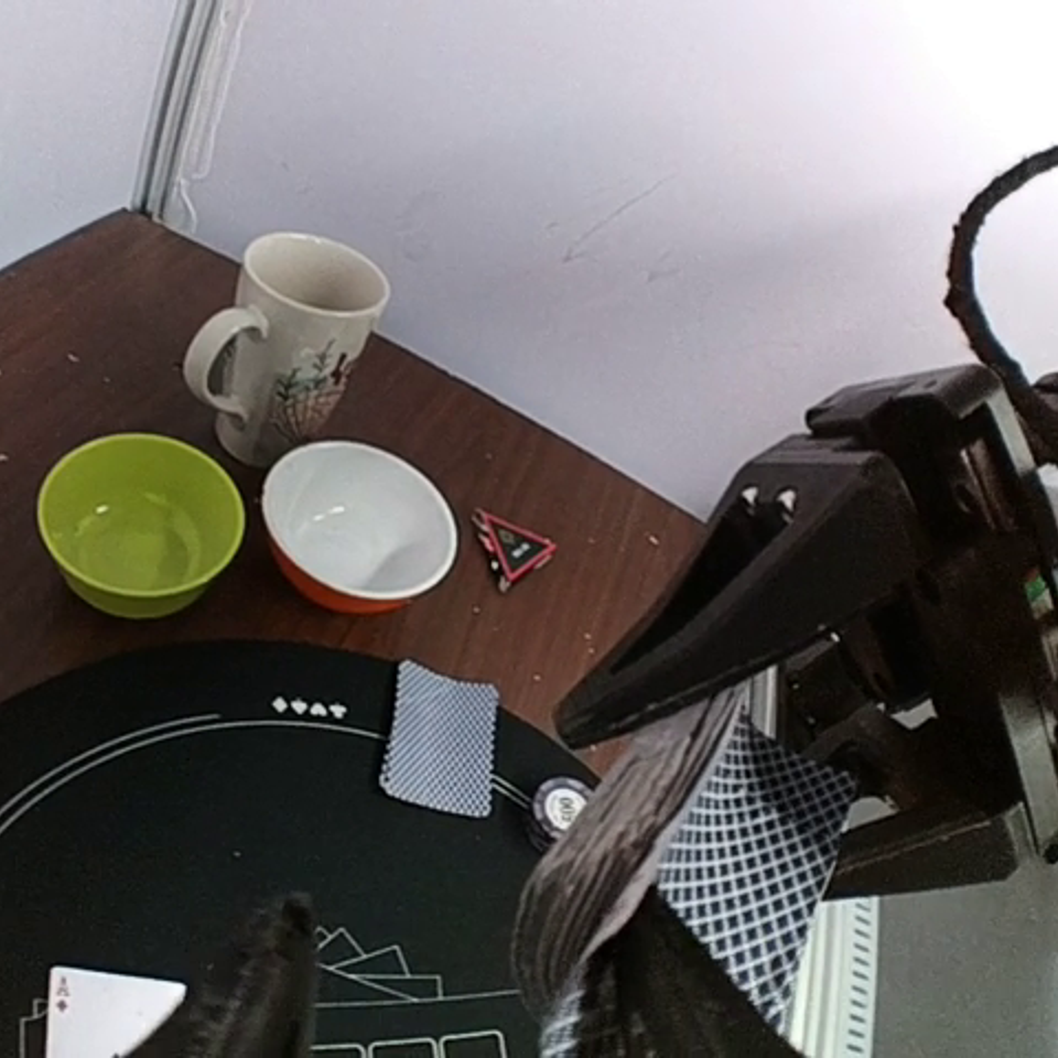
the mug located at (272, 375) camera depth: 0.428 m.
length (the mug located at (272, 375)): 0.153 m.
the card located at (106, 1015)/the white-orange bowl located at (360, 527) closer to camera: The card.
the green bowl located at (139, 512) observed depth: 0.410 m.
